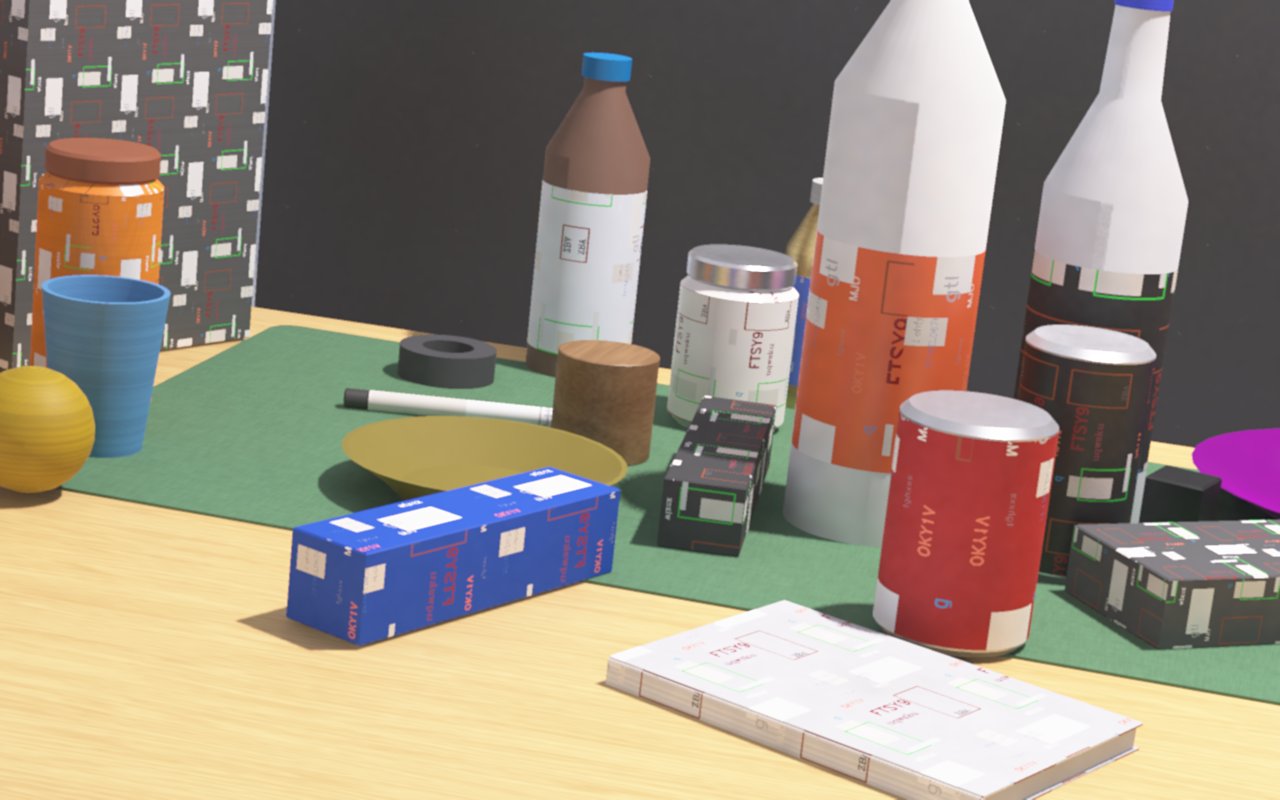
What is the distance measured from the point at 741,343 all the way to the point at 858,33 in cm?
51.4

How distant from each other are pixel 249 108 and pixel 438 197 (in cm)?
45.6

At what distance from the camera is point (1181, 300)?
6.579ft

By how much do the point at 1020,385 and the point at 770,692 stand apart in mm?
302

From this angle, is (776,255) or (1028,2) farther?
(1028,2)

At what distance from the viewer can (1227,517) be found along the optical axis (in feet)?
5.017

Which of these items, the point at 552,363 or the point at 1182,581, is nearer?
the point at 1182,581

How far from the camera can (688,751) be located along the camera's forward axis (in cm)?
110.2

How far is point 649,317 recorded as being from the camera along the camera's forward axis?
2.092 metres

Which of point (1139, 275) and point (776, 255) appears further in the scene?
point (776, 255)

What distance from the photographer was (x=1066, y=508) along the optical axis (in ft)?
4.464

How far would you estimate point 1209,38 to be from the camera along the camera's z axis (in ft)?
6.428

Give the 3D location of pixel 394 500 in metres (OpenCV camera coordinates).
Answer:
(-0.127, 0.052, 1.394)

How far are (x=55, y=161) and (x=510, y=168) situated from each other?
0.675 m

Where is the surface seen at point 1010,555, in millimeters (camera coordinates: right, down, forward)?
(169, 71, 1235)

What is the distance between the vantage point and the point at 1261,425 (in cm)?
201.3

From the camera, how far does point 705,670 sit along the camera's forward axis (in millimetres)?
1161
